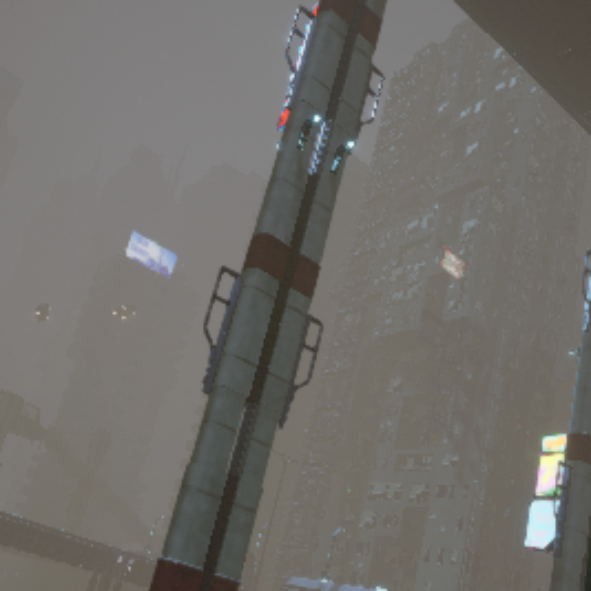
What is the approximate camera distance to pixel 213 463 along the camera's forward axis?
17.0 metres

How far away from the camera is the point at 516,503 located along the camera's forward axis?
66.8 meters

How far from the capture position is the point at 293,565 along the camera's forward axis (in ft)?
236

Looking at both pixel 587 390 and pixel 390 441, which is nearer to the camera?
pixel 587 390

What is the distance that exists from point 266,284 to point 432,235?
62.9m

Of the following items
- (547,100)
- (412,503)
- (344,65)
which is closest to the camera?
(344,65)

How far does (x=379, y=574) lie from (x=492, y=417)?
1881 centimetres

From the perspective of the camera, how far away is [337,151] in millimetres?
21968

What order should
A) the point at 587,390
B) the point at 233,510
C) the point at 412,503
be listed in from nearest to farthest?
the point at 233,510 < the point at 587,390 < the point at 412,503

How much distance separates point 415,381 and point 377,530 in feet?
52.7

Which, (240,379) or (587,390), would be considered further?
(587,390)

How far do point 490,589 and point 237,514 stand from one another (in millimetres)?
54939

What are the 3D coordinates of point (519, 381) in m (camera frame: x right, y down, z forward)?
(21.92, 9.22, 73.35)

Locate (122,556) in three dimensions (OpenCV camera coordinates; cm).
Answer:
(-1302, 1977, 4994)

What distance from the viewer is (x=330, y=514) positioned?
73638 millimetres

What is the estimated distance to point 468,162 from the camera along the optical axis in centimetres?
8408

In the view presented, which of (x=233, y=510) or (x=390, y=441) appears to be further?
(x=390, y=441)

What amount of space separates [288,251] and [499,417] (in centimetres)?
5304

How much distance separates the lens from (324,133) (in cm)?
2198

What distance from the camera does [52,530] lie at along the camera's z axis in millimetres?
48616

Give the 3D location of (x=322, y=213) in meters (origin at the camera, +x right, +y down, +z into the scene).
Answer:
(0.64, -2.18, 21.14)

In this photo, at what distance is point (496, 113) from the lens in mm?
85873

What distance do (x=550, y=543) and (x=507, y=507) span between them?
141 ft
